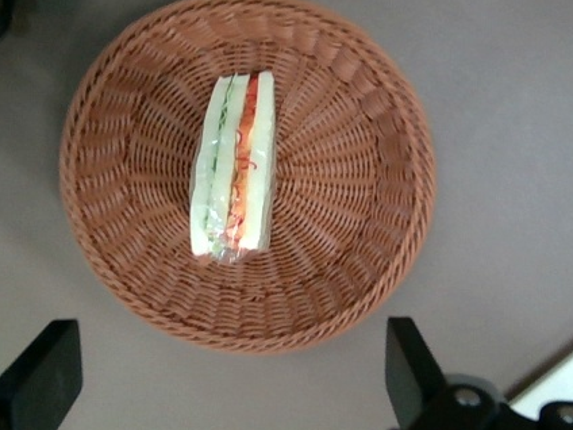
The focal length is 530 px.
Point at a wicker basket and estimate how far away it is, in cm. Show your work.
Location: (120, 214)
Edge pixels: (115, 39), (379, 303)
Size in pixels = √((379 - 115)² + (303 - 39)²) = 373 px
Physical size ≈ 29.0 cm
Depth = focal length · physical size / size in pixels = 530 · 29.0 / 373 = 41.2 cm
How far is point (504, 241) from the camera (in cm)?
47.1
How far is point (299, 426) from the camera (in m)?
0.519
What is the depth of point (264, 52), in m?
0.426
